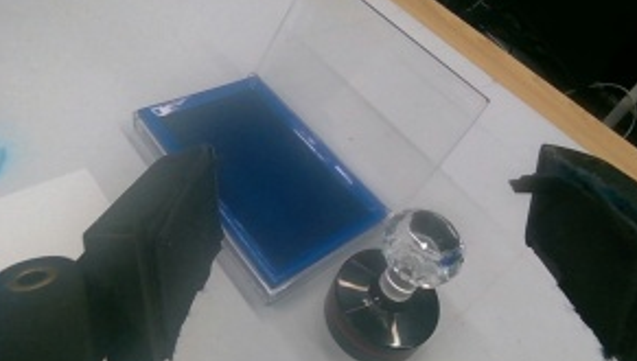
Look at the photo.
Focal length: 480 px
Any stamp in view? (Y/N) Y.
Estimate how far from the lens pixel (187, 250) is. 8.4 cm.
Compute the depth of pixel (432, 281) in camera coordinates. 18.6 cm.
